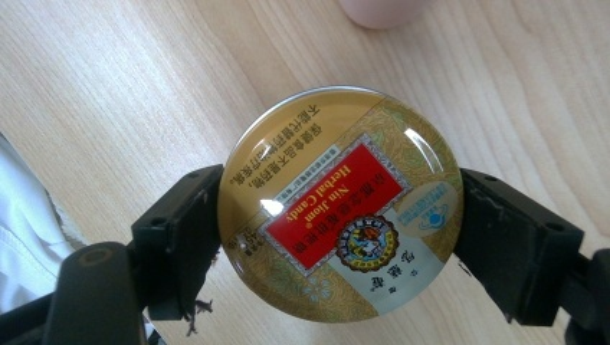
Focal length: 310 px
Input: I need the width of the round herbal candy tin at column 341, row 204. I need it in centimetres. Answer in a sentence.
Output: The round herbal candy tin at column 341, row 204 has a width of 6.6 centimetres.
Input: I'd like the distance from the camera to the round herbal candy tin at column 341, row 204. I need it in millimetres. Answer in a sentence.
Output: From the lens, the round herbal candy tin at column 341, row 204 is about 81 millimetres away.
